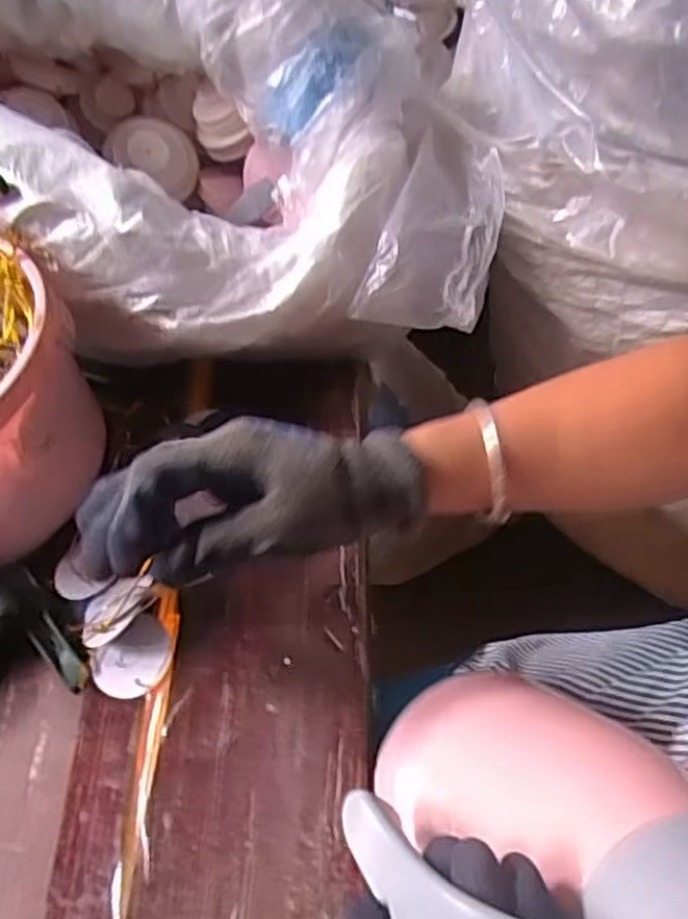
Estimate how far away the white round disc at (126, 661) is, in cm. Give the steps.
Opposite edges: (97, 689), (168, 631)
Physical span ≈ 5.8 cm
Span in pixels = √((168 − 97)² + (689 − 631)²) = 92 px
Focal length ≈ 730 px
Depth = focal length × physical span ÷ span in pixels = 730 × 5.8 ÷ 92 = 46.0 cm
